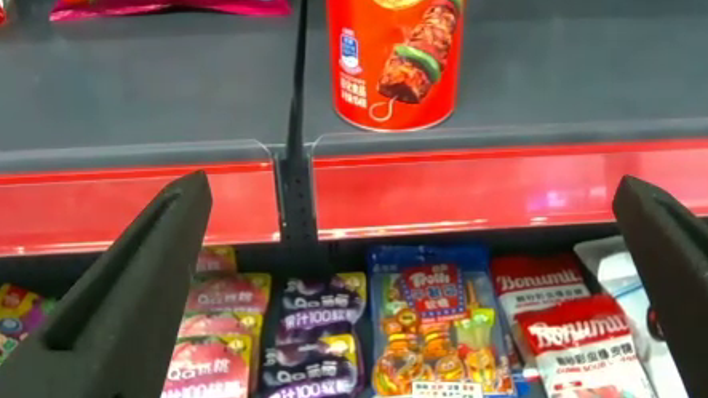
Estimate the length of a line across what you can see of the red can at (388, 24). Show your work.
Real size ≈ 6.1 cm
Edge pixels: (328, 24), (462, 24)
Size in the image = 462 - 328 = 134 px
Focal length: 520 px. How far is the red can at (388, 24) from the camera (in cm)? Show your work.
Depth = focal length · real size / size in the image = 520 · 6.1 / 134 = 23.7 cm
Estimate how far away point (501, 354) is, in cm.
60.4
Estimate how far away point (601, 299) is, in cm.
63.8
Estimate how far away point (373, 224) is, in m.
0.259
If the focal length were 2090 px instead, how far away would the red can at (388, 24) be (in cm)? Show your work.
Depth = focal length · real size / size in the image = 2090 · 6.1 / 134 = 95.1 cm
